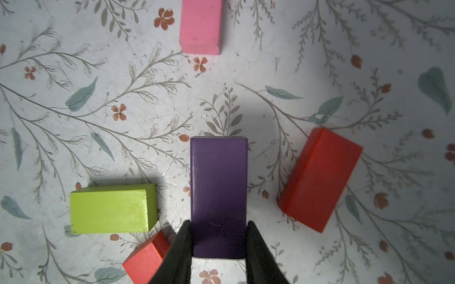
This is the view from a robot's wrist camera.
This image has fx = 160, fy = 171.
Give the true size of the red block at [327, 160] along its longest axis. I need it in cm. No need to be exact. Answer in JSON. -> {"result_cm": 6}
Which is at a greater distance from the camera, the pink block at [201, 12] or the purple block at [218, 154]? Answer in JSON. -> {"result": "pink block"}
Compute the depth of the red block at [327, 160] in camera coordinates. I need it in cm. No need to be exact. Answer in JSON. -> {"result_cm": 10}
